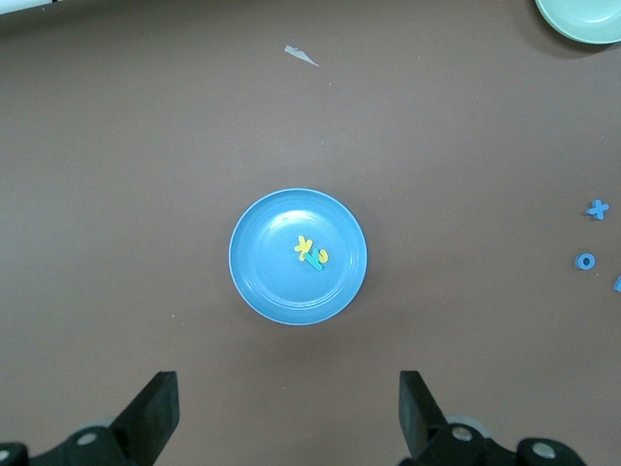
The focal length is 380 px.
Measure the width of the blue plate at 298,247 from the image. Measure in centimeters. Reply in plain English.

About 19.6 cm, judging by the image.

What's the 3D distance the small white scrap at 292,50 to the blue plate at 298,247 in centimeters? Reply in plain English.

That's roughly 28.4 cm.

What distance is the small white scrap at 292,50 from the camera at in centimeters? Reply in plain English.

Its depth is about 54.1 cm.

